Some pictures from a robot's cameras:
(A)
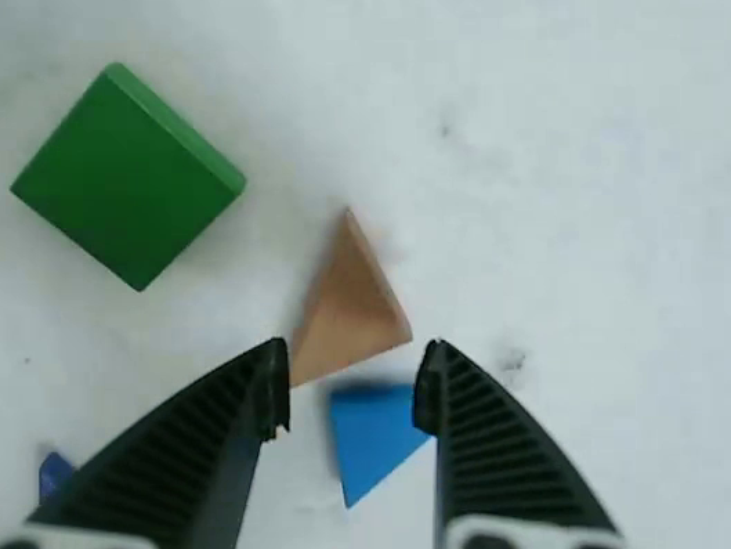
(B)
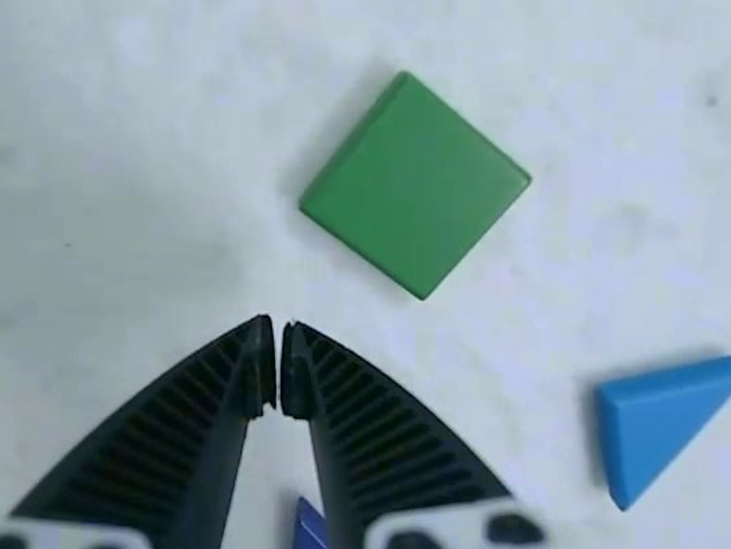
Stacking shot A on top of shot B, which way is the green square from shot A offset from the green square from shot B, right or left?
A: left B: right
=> A
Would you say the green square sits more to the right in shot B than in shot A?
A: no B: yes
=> B
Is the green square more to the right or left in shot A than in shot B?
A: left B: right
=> A
